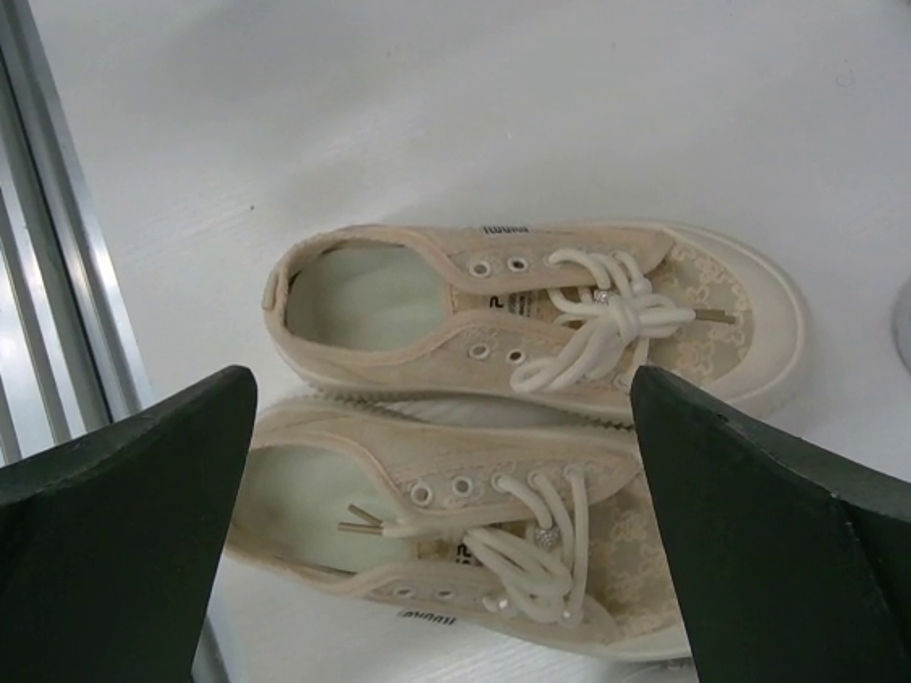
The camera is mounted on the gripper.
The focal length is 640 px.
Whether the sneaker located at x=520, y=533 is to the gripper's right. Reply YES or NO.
YES.
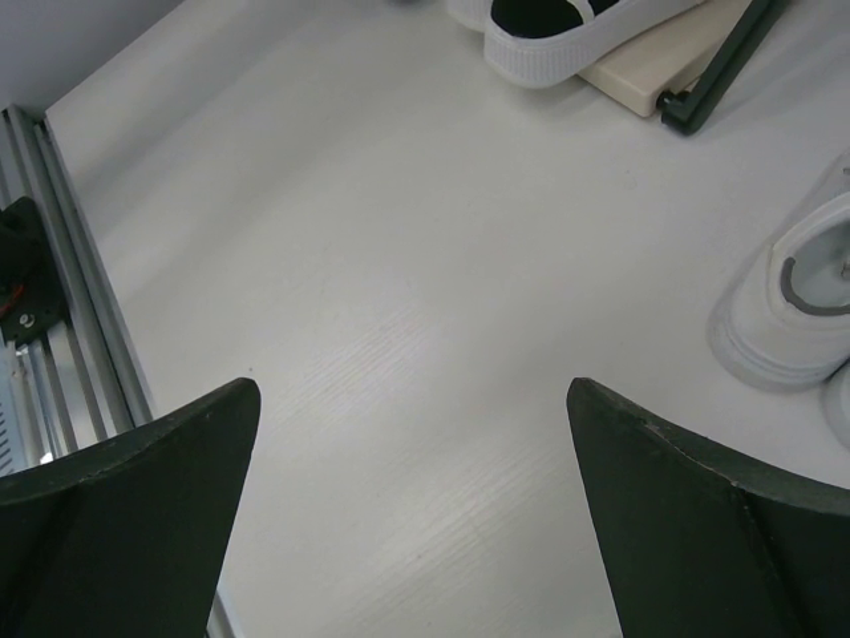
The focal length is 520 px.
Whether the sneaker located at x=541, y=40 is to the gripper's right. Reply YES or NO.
YES.
